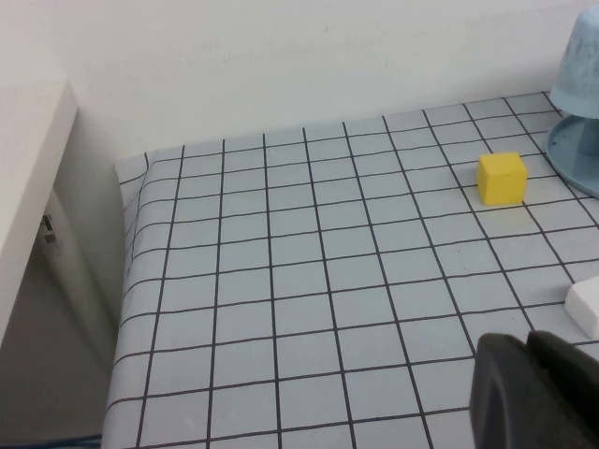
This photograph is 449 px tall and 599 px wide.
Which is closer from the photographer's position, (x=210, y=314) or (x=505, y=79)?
(x=210, y=314)

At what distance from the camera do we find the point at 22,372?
93.5 cm

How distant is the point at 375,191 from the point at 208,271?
0.195 m

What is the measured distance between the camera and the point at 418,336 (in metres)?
0.444

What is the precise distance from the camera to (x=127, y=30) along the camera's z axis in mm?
615

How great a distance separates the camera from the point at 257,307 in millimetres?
483

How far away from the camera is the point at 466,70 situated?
68.8 cm

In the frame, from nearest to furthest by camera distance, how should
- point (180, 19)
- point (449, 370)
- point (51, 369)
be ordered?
1. point (449, 370)
2. point (180, 19)
3. point (51, 369)

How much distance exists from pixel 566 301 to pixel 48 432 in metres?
0.965

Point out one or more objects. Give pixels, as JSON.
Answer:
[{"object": "white cube", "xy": [587, 305]}]

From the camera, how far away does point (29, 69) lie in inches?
24.82

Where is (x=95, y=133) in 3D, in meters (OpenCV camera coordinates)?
(-0.247, -0.116, 0.688)

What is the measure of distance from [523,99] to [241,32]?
1.159 feet

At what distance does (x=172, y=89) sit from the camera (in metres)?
0.663

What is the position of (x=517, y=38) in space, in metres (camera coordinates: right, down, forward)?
(0.251, -0.223, 0.670)

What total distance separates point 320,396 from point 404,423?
0.203 ft

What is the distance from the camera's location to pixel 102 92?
65.6cm

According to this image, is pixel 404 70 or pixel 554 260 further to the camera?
pixel 404 70
